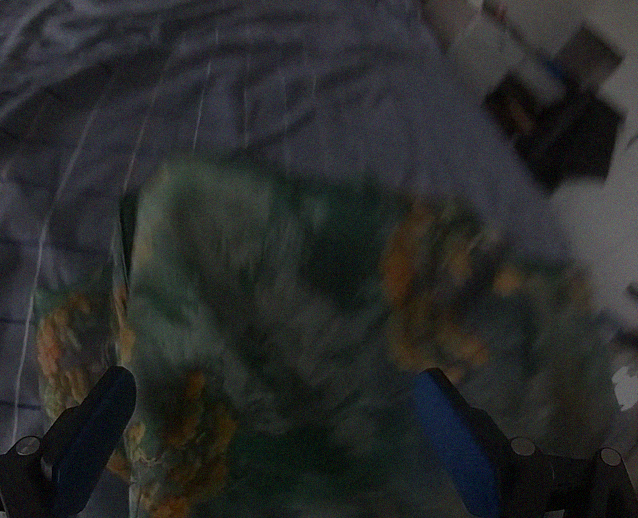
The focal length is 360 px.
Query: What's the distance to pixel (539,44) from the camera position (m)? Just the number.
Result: 1.845
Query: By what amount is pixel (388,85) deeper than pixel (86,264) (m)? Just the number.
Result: 0.429
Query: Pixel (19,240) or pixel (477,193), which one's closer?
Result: pixel (19,240)
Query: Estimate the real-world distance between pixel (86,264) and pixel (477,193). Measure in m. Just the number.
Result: 0.497
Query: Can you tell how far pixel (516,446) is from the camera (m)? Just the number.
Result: 0.067
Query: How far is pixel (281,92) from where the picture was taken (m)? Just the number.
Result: 0.393
